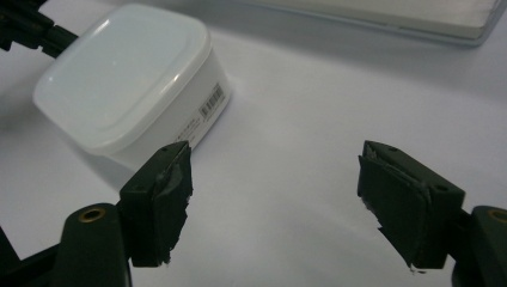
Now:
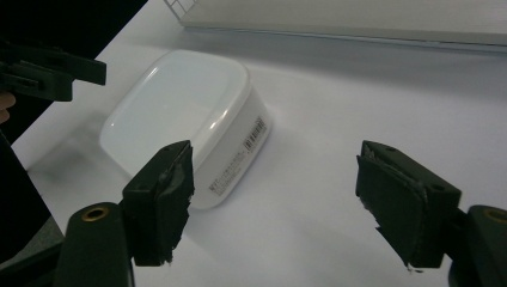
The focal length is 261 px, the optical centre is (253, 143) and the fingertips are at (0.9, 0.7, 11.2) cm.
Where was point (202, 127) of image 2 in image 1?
[150, 90]
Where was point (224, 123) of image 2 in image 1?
[176, 87]
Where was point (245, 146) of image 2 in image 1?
[201, 113]
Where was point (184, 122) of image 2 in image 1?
[132, 84]
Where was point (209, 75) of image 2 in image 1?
[165, 34]
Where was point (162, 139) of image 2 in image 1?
[107, 101]
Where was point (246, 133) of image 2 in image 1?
[203, 99]
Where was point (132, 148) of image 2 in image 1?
[71, 107]
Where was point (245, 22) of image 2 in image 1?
out of view
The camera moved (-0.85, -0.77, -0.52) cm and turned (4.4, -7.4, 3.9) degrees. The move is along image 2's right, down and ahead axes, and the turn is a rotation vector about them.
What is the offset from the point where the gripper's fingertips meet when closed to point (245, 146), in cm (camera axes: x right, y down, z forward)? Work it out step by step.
Same point in image 1: (201, 113)
Lens distortion: small
Without the rotation = (201, 113) rotated by (-4.4, 7.4, -3.9) degrees = (234, 136)
Disparity in x = 234 - 245 = -11 px
Pixels from centre = 234 - 253 = -19 px
Depth = (focal length × move right - pixels from centre × move ahead) / disparity = (261 × (-0.85) - (-19) × (-0.52)) / (-11) = (-221.85 - 9.88) / (-11) = -231.73 / (-11) = 21.1 cm
Right of the camera = (x - centre x) × depth / focal length = (245 - 253) × 21.1 / 261 = -0.6 cm
Down from the camera = (y - centre y) × depth / focal length = (146 - 143) × 21.1 / 261 = 0.2 cm
Offset = (right, down, depth) - fingertips = (-0.6, 0.2, 21.1) - (0.9, 0.7, 11.2) = (-1.5, -0.5, 9.9) cm
Between the fingers? no
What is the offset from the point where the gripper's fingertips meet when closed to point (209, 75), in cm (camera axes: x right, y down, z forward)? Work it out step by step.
Same point in image 1: (165, 34)
Lens distortion: small, but the point shifts too little to triangulate reliably
Depth by eye ≈ 20.3 cm
Right of the camera = (x - centre x) × depth / focal length = (209 - 253) × 20.3 / 261 = -3.4 cm
Down from the camera = (y - centre y) × depth / focal length = (75 - 143) × 20.3 / 261 = -5.3 cm
Offset = (right, down, depth) - fingertips = (-3.4, -5.3, 20.3) - (0.9, 0.7, 11.2) = (-4.3, -6.0, 9.1) cm
Between the fingers? no
